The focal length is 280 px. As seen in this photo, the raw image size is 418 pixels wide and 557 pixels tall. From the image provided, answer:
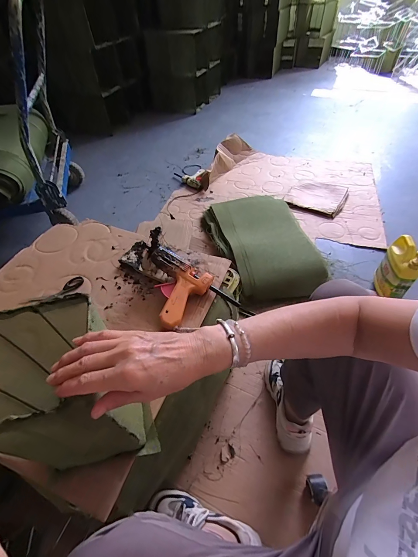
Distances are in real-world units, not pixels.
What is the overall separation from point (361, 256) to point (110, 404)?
46.81 inches

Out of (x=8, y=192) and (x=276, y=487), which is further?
(x=8, y=192)

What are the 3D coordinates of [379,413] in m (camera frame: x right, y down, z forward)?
(0.251, 0.198, 0.406)

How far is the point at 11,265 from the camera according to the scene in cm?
75.7

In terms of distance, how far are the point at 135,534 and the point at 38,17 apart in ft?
6.01

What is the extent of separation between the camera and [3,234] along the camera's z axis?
1354 millimetres

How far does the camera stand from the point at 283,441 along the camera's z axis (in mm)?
724

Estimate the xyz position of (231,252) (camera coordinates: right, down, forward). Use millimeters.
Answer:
(87, -104, 1095)

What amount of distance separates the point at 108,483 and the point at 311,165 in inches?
70.70

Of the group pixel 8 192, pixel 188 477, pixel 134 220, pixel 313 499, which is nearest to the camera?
pixel 313 499

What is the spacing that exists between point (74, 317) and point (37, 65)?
152.2cm

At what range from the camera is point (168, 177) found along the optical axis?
5.550ft

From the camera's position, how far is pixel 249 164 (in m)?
1.75

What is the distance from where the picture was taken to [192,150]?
1909 mm

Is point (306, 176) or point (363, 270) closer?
point (363, 270)

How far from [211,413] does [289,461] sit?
233mm

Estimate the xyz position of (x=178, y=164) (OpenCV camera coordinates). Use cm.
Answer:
(-20.3, -74.9, 182.4)

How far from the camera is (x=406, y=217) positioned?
129.4 centimetres

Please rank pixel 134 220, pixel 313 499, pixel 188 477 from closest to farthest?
pixel 313 499 < pixel 188 477 < pixel 134 220

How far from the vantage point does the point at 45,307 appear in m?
0.35

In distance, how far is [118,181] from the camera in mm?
1692

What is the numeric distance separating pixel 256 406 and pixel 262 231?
0.69 metres

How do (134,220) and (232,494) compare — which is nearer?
(232,494)
